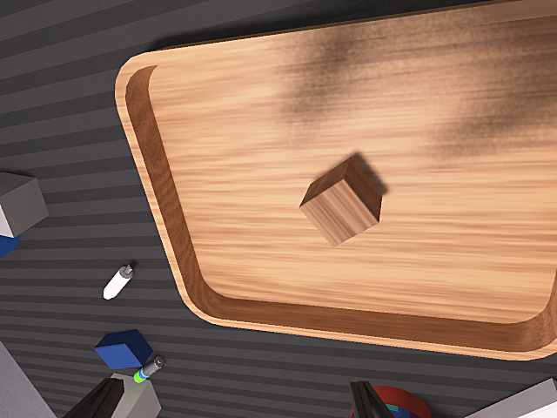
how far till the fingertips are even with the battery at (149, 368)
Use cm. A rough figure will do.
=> 21cm
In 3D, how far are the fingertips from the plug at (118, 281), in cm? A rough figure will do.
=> 23cm
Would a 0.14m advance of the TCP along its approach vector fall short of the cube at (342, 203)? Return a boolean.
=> false
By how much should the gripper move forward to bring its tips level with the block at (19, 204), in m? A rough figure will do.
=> 0.18m
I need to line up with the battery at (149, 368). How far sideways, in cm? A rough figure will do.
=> left: 11cm
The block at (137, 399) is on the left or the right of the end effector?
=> left
